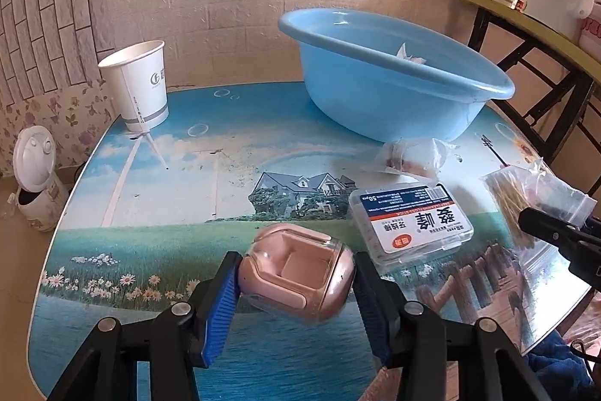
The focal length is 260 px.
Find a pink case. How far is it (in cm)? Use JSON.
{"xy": [296, 279], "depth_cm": 10.0}
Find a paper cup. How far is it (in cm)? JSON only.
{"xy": [138, 84], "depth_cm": 20.5}
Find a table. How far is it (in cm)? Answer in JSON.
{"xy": [161, 200], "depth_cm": 18.2}
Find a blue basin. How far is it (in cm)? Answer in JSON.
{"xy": [388, 79], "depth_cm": 17.1}
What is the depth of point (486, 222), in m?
0.183
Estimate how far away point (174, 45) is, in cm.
59.7
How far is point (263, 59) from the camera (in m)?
0.681
